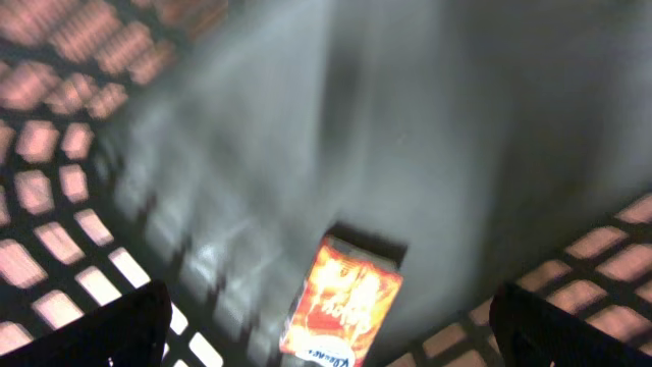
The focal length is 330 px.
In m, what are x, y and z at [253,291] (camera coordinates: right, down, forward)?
(-0.052, 0.073, 0.228)

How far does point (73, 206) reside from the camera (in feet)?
0.620

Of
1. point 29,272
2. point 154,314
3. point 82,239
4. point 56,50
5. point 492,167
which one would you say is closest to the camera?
point 154,314

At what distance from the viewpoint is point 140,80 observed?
179 millimetres

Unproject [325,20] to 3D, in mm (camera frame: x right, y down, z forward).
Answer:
(-1, -97, 197)

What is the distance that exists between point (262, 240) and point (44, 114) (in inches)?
5.22

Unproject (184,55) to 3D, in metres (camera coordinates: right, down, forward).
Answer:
(-0.081, -0.073, 0.186)

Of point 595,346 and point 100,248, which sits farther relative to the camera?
point 100,248

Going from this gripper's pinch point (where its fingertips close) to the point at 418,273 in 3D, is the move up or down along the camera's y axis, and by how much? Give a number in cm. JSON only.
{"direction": "down", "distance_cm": 2.7}

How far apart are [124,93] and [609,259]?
0.940ft

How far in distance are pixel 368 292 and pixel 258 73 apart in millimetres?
148

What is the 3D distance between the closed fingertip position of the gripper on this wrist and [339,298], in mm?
110

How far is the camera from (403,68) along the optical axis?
20.2 centimetres

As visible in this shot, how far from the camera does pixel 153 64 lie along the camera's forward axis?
0.174 metres

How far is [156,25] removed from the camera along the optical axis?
0.496ft

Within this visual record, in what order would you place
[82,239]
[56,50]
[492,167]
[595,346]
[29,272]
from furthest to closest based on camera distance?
[492,167], [82,239], [29,272], [56,50], [595,346]

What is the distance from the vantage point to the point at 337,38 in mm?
198

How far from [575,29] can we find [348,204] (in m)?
0.174

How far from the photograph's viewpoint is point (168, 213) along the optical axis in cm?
21.7

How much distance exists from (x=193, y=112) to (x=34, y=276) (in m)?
0.117

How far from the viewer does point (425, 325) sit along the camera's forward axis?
221 mm

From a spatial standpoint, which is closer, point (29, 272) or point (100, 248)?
point (29, 272)

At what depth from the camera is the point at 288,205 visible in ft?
0.713

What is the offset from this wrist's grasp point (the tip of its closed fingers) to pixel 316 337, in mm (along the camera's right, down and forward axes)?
(-6, 61, 109)

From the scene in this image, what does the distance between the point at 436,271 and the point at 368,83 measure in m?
0.132

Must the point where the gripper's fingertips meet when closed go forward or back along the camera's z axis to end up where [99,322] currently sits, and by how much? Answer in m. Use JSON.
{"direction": "back", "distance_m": 0.025}

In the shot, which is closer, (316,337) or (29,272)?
(29,272)
